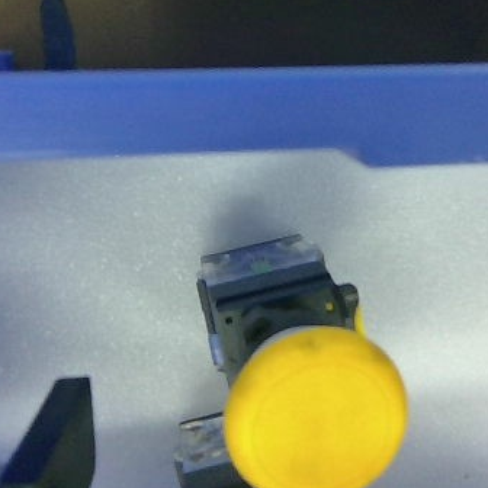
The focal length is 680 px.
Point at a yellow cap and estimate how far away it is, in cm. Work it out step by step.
Position in the image: (317, 410)
Edge pixels: (225, 410), (407, 410)
Apparent span = 407 - 225 = 182 px
Physical span ~ 3.9 cm
Distance from the camera = focal length * physical span / apparent span = 680 * 3.9 / 182 = 14.6 cm
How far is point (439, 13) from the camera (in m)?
0.236
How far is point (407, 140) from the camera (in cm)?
9.8
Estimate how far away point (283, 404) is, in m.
0.140
